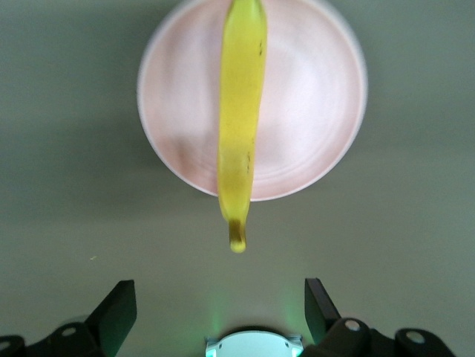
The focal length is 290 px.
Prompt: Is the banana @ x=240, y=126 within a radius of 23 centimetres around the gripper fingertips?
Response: yes

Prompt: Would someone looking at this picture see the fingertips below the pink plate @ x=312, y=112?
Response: Yes.

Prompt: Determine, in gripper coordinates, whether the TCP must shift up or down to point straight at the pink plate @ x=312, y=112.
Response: In the end effector's frame, the vertical direction toward the pink plate @ x=312, y=112 is up.

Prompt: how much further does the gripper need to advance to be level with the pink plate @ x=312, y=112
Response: Depth-wise, along the approach, the pink plate @ x=312, y=112 lies in front of the fingers by 0.117 metres.

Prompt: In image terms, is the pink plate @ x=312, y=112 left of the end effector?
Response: no

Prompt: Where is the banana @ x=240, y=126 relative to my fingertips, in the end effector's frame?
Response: Using the gripper's own axes, the move from the fingertips to the banana @ x=240, y=126 is 0.013 metres right, 0.095 metres up and 0.097 metres forward.

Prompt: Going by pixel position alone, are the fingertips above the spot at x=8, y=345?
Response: Yes.

